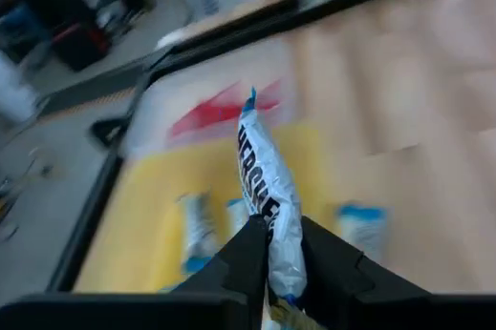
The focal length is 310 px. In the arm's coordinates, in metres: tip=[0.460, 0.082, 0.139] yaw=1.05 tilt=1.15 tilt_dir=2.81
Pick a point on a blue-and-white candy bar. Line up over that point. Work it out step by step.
Blue-and-white candy bar: at (269, 206)
Going straight down, the gripper lands at: (280, 228)
Error right in the picture ≈ 0.000 m
Error up in the picture ≈ 0.000 m
Picture right, in the arm's axes = (cos(yaw), sin(yaw)) = (cos(1.05), sin(1.05)) = (0.498, 0.867)
Picture up, in the arm's axes = (-sin(yaw), cos(yaw)) = (-0.867, 0.498)
Move = error right × picture right + error up × picture up = 0.000 × (0.498, 0.867) + 0.000 × (-0.867, 0.498) = (0.000, 0.000) m
Target = tip + move = (0.460, 0.082) + (0.000, 0.000) = (0.460, 0.082) m
Length of the move = √(0.000² + 0.000²) = 0.000 m
Lined up before moving (within 0.02 m)? 0.000 < 0.02, so yes
